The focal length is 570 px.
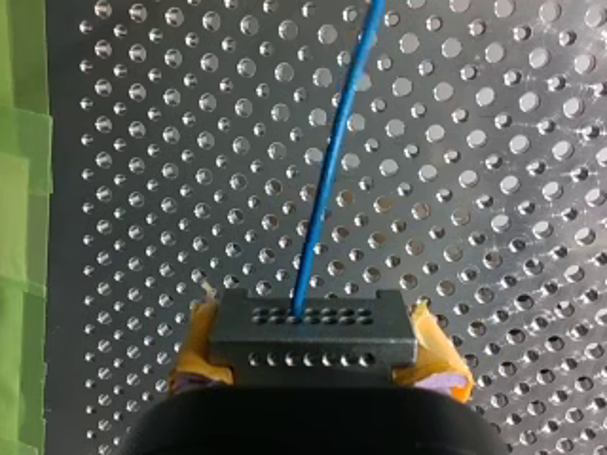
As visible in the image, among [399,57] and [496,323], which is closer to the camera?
[399,57]

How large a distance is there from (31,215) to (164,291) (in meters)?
0.093

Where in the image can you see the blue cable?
(331, 171)

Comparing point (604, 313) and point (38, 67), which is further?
point (38, 67)

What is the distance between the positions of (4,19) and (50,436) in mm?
271

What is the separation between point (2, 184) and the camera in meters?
0.347

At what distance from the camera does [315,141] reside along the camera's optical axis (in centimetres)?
30.0

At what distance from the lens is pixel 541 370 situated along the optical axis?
30.9cm

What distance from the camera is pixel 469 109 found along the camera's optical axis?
0.280 meters

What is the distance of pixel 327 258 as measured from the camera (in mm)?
316

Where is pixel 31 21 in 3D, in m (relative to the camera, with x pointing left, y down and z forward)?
(0.148, -0.111, 0.314)

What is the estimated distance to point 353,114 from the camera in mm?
292

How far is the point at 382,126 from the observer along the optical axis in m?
0.291

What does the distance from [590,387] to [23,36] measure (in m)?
0.363

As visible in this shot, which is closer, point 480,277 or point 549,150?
point 549,150

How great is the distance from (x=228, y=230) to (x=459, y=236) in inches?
5.00

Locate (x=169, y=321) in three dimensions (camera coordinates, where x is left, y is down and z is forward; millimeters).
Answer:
(82, 58, 349)

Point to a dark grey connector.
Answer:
(317,342)

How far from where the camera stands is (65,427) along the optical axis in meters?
0.390
